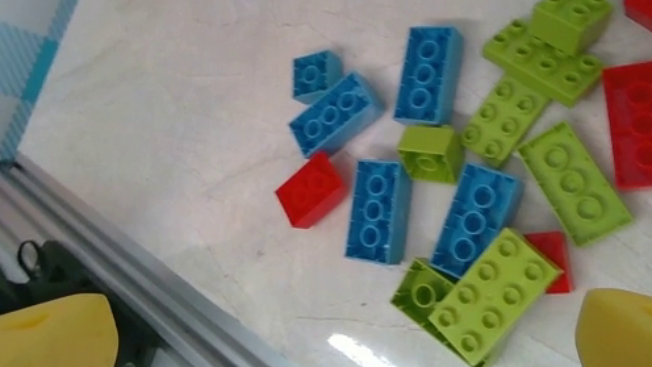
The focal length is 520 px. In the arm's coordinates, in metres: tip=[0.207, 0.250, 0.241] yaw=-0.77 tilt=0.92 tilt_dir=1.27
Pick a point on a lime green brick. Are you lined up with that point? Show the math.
Lime green brick: at (588, 207)
Going straight down, the gripper lands at: (558, 304)
Offset right in the picture ≈ 0.023 m
Offset up in the picture ≈ 0.048 m
Picture right, in the arm's axes = (cos(yaw), sin(yaw)) = (cos(-0.77), sin(-0.77)) = (0.718, -0.696)
Picture up, in the arm's axes = (-sin(yaw), cos(yaw)) = (0.696, 0.718)
Move = offset right × picture right + offset up × picture up = 0.023 × (0.718, -0.696) + 0.048 × (0.696, 0.718) = (0.050, 0.018) m
Goal = tip + move = (0.207, 0.250) + (0.050, 0.018) = (0.257, 0.268) m
Distance to move = √(0.050² + 0.018²) = 0.053 m
Lined up (within 0.02 m)? 0.053 ≥ 0.02, so no
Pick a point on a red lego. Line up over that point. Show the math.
Red lego: at (644, 115)
Going straight down, the gripper lands at: (558, 304)
Offset right in the picture ≈ 0.058 m
Offset up in the picture ≈ 0.090 m
Picture right, in the arm's axes = (cos(yaw), sin(yaw)) = (cos(-0.77), sin(-0.77)) = (0.718, -0.696)
Picture up, in the arm's axes = (-sin(yaw), cos(yaw)) = (0.696, 0.718)
Move = offset right × picture right + offset up × picture up = 0.058 × (0.718, -0.696) + 0.090 × (0.696, 0.718) = (0.104, 0.024) m
Goal = tip + move = (0.207, 0.250) + (0.104, 0.024) = (0.311, 0.274) m
Distance to move = √(0.104² + 0.024²) = 0.107 m
Already lined up (within 0.02 m)? 0.107 ≥ 0.02, so no
